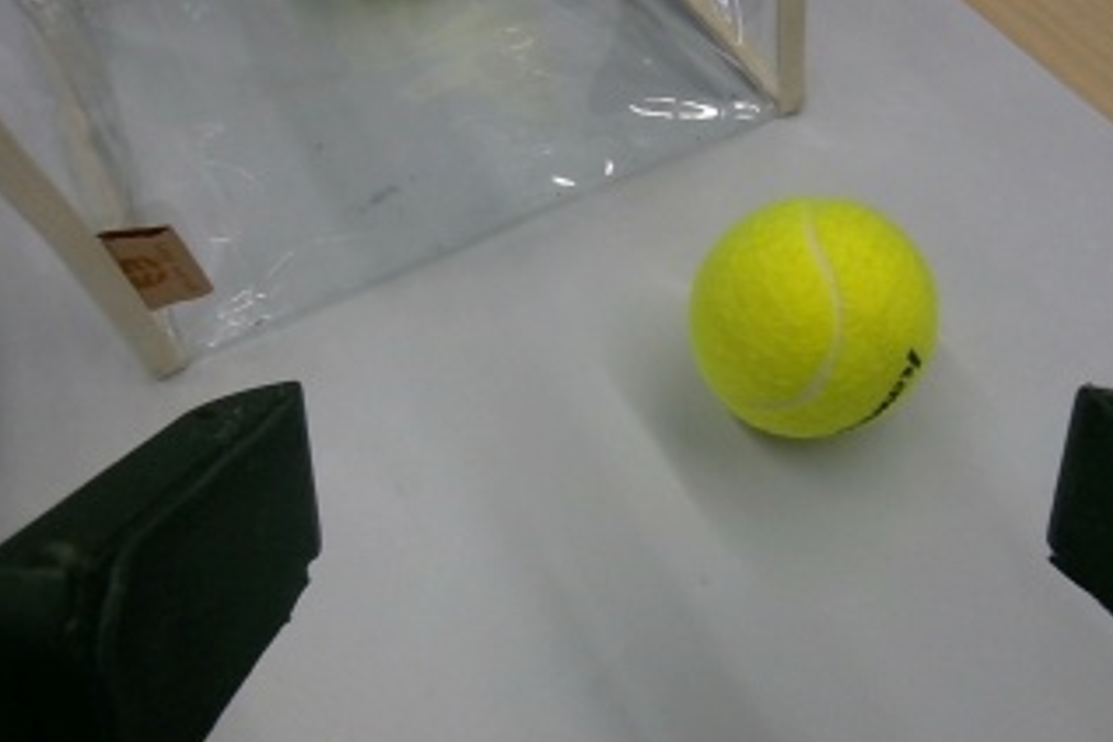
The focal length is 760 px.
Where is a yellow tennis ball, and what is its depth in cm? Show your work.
Pixel: (813, 288)
Edges: (691, 316), (936, 316)
Size in pixels = 936 - 691 = 245 px
Actual size ~ 6.2 cm
Distance = focal length * actual size / size in pixels = 760 * 6.2 / 245 = 19.2 cm
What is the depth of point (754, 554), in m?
0.213
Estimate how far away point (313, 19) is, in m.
0.324
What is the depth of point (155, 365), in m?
0.232
